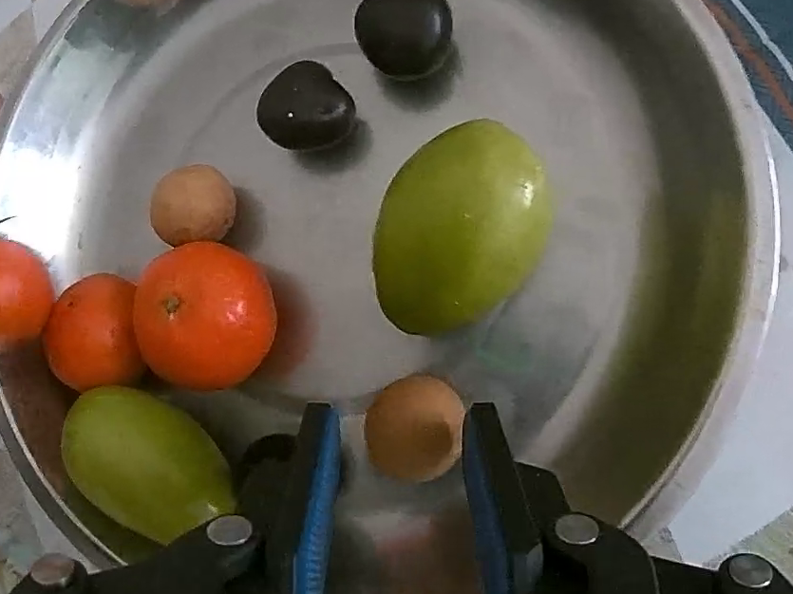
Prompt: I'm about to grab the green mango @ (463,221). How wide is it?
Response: Approximately 2 in

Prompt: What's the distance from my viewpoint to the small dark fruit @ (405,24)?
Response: Approximately 6 in

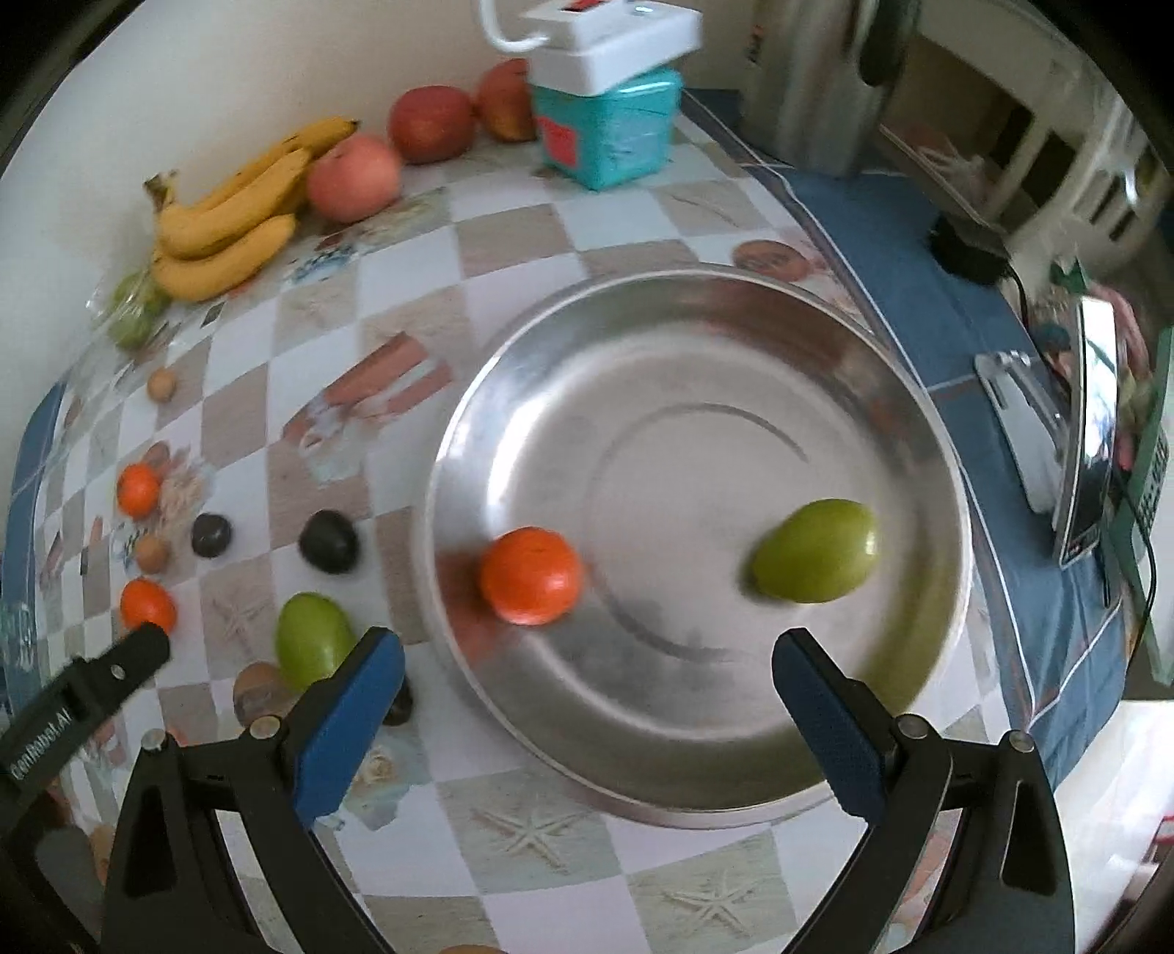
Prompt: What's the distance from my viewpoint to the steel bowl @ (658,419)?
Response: Approximately 8 in

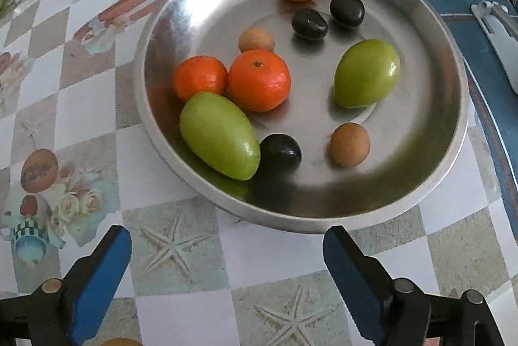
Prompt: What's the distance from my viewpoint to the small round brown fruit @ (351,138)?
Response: Approximately 6 in

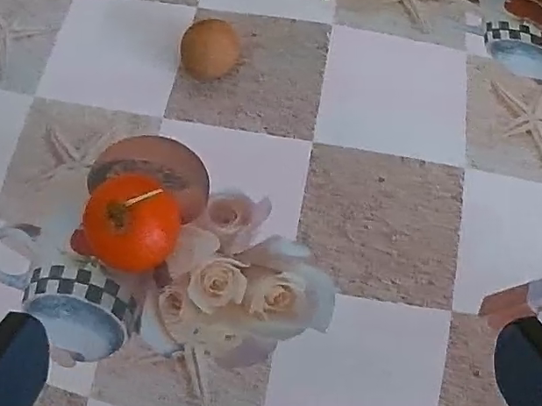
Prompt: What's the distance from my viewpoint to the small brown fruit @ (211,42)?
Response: Approximately 9 in

